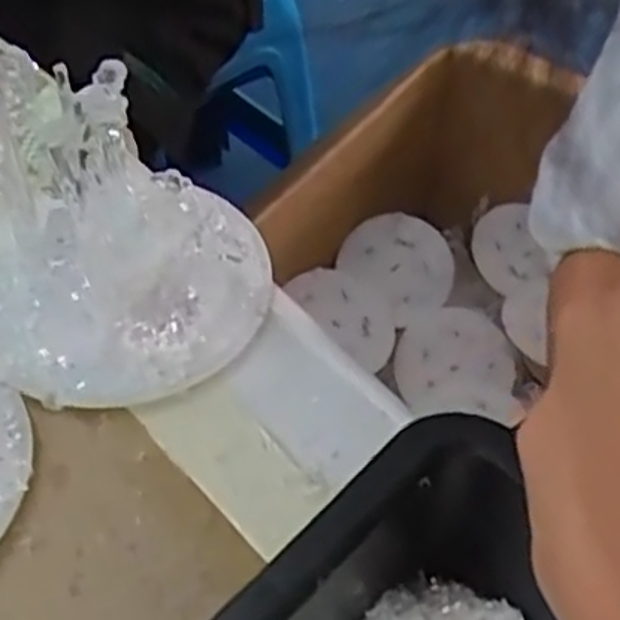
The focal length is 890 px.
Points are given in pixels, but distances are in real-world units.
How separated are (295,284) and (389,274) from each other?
11.3 centimetres

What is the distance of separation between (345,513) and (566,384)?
0.09 metres

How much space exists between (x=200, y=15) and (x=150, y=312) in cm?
59.7

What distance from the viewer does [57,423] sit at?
35.1 cm

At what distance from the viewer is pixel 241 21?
0.88 metres

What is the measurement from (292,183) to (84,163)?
1.555 ft

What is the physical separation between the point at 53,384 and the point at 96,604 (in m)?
0.09

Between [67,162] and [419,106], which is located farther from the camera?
[419,106]

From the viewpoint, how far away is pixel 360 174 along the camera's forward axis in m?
0.94

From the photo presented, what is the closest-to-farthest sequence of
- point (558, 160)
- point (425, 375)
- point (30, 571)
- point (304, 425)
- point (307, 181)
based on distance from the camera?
point (30, 571), point (304, 425), point (558, 160), point (307, 181), point (425, 375)

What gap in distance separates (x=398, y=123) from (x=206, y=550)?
705mm

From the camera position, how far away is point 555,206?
41.2cm

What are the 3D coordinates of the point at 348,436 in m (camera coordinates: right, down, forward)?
(0.015, 0.050, 0.353)

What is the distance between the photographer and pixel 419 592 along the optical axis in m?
0.28

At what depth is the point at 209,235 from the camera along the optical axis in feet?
1.18

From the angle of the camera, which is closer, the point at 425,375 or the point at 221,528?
the point at 221,528

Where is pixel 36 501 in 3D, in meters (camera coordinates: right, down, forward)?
(-0.101, 0.071, 0.331)

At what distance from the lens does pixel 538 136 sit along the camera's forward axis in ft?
3.81

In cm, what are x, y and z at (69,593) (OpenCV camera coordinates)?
(-8.3, 9.9, 31.0)

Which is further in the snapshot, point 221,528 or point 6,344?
point 6,344

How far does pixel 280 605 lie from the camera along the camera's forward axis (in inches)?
8.45

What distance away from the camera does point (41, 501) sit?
33.2 centimetres

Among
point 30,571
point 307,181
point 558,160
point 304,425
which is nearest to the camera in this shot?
point 30,571
